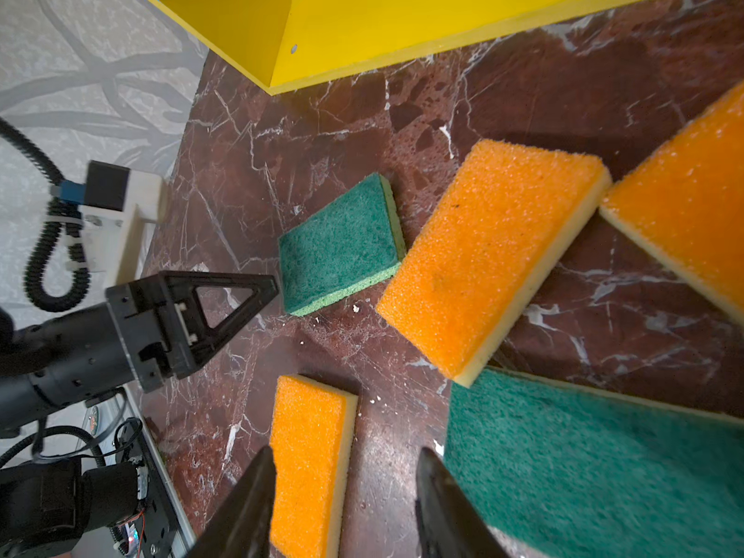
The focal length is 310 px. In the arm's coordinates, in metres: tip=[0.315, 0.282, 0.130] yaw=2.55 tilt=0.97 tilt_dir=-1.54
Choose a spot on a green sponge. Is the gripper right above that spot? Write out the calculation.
Green sponge: at (341, 252)
Spot straight below the gripper: (461, 420)
Error right in the image ≈ -0.081 m
Error up in the image ≈ 0.108 m
Image right, in the arm's axes = (cos(yaw), sin(yaw)) = (cos(2.55), sin(2.55)) = (-0.830, 0.558)
Image up, in the arm's axes = (-sin(yaw), cos(yaw)) = (-0.558, -0.830)
Move = error right × image right + error up × image up = -0.081 × (-0.830, 0.558) + 0.108 × (-0.558, -0.830) = (0.007, -0.135) m
Target = tip + move = (0.315, 0.282) + (0.007, -0.135) = (0.322, 0.147) m
Distance to move = √(0.007² + (-0.135)²) = 0.135 m
Lined up (within 0.02 m)? 0.135 ≥ 0.02, so no
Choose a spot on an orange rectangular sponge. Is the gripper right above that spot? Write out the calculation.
Orange rectangular sponge: at (521, 198)
Spot straight below the gripper: (461, 420)
Error right in the image ≈ 0.046 m
Error up in the image ≈ 0.103 m
Image right, in the arm's axes = (cos(yaw), sin(yaw)) = (cos(2.55), sin(2.55)) = (-0.830, 0.558)
Image up, in the arm's axes = (-sin(yaw), cos(yaw)) = (-0.558, -0.830)
Move = error right × image right + error up × image up = 0.046 × (-0.830, 0.558) + 0.103 × (-0.558, -0.830) = (-0.096, -0.060) m
Target = tip + move = (0.315, 0.282) + (-0.096, -0.060) = (0.219, 0.222) m
Distance to move = √((-0.096)² + (-0.060)²) = 0.113 m
Lined up (within 0.02 m)? 0.113 ≥ 0.02, so no
